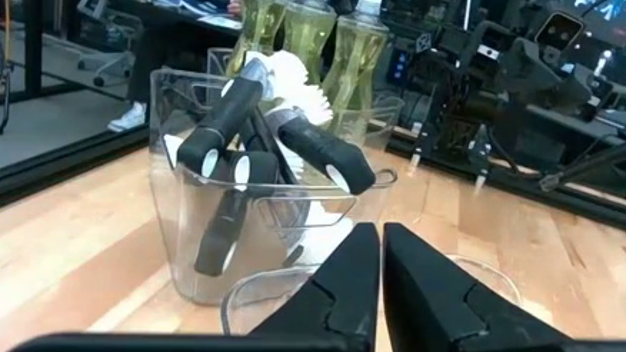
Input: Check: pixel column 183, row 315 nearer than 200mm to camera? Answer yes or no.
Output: no
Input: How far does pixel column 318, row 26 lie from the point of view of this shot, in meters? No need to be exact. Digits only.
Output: 0.56
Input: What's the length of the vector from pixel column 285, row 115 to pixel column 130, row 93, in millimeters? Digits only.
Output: 2563
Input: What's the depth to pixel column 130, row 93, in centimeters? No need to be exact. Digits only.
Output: 276
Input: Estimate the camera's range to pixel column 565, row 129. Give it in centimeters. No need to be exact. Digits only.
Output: 70
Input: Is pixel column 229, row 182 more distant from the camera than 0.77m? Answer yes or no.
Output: no
